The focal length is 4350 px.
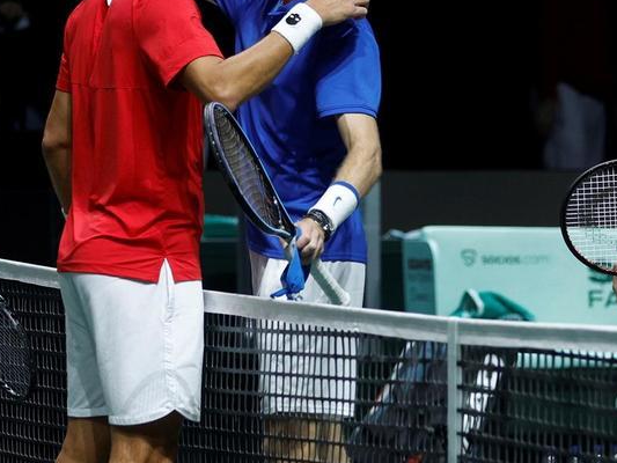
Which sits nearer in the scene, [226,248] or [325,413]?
[325,413]

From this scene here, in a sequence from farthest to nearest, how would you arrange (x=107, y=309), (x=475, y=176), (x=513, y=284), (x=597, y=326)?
(x=475, y=176) → (x=513, y=284) → (x=107, y=309) → (x=597, y=326)

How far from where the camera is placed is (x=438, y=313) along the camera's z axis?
65.8 ft

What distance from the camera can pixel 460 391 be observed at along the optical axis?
374 inches

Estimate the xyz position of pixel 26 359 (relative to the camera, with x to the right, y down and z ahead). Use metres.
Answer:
(-0.79, 0.36, 12.21)

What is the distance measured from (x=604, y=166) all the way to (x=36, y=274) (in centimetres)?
179

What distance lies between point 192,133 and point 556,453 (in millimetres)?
1737

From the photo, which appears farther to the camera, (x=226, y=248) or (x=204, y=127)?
(x=226, y=248)

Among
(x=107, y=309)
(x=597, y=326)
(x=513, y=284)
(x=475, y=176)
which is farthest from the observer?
(x=475, y=176)

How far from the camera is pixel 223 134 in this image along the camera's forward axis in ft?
32.4

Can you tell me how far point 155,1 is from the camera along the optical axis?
10.1 meters

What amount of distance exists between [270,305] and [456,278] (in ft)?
32.1

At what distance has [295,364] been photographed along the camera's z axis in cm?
1047

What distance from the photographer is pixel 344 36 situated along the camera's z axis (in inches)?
436

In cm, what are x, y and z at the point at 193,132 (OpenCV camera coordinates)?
(-28, -24, 1056)

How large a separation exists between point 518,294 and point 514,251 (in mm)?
201

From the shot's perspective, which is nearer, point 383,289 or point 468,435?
point 468,435

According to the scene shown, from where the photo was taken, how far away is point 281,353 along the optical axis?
10.5 meters

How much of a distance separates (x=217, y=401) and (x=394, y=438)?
4.30ft

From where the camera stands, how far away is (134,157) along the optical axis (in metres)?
10.3

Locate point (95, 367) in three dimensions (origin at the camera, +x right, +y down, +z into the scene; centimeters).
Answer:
(-52, 33, 1064)

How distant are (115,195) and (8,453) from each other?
279 cm

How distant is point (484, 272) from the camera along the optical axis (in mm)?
20262
